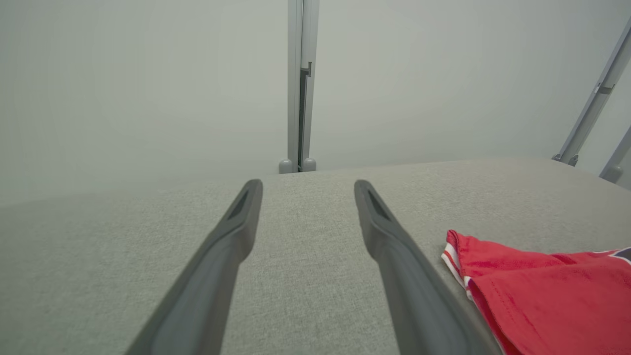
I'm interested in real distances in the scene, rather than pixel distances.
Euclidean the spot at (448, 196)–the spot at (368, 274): 19.5 centimetres
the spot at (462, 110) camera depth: 75.0 centimetres
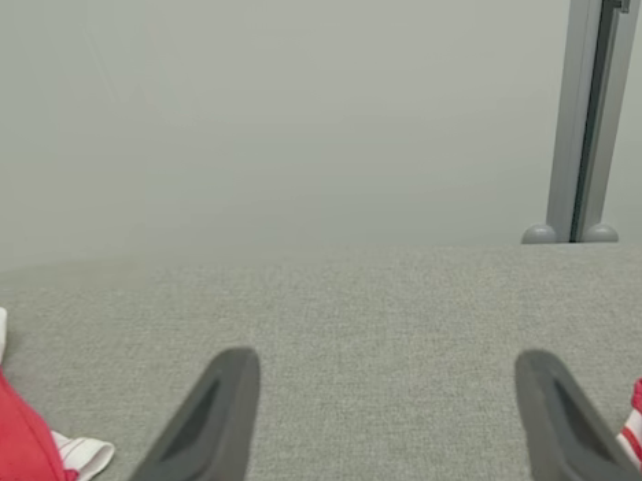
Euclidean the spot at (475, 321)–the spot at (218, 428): 29.5 centimetres
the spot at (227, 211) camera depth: 81.0 centimetres
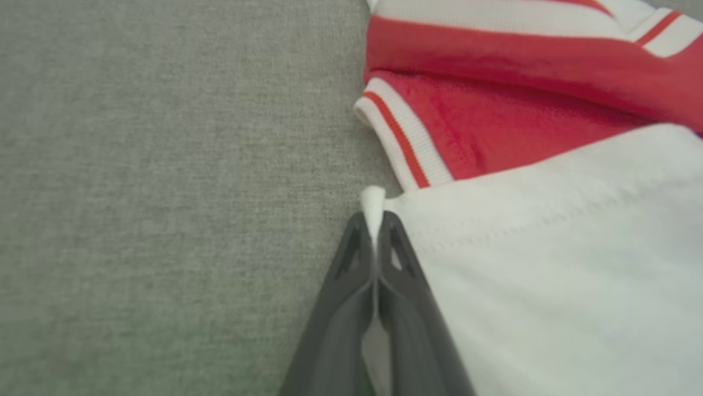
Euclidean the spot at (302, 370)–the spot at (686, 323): 9.5 centimetres
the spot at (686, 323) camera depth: 8.3 centimetres
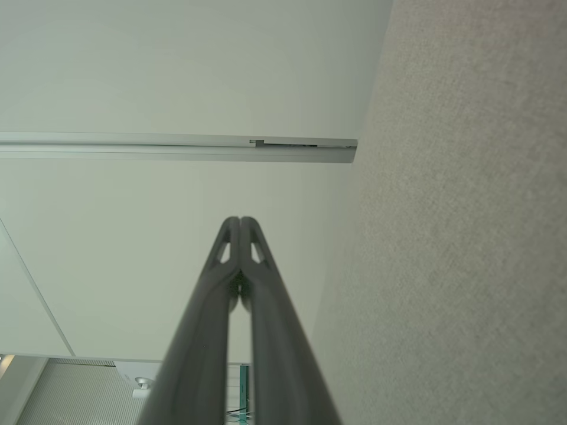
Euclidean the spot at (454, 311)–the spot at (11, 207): 103.1 centimetres
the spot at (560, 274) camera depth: 13.9 centimetres
